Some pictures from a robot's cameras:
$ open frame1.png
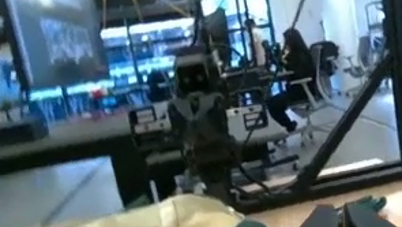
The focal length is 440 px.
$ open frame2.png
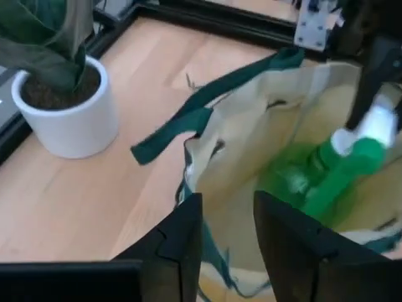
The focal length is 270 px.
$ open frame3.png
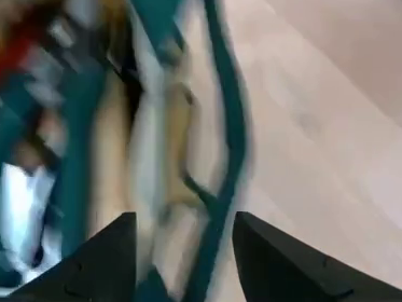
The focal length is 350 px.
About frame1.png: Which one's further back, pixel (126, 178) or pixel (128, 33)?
Pixel (128, 33), by depth.
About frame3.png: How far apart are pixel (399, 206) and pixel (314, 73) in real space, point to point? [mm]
Best guess: 105mm.
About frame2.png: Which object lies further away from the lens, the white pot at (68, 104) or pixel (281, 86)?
That would be the white pot at (68, 104).
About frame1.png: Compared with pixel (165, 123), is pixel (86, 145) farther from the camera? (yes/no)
Yes.
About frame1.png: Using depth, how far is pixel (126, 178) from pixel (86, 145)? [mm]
Somewhere around 117mm.
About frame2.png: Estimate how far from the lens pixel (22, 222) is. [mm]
About 263mm.
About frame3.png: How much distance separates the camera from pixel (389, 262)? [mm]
Around 239mm.
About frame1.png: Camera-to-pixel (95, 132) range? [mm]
Looks like 1141mm.
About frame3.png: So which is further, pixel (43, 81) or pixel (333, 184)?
Looks like pixel (333, 184).
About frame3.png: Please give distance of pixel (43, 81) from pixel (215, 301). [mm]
Close to 178mm.
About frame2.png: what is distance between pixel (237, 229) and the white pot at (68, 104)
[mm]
About 206mm, straight-line.
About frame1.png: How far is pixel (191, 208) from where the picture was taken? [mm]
It's about 421mm away.
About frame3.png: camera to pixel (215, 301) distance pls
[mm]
The depth is 236mm.
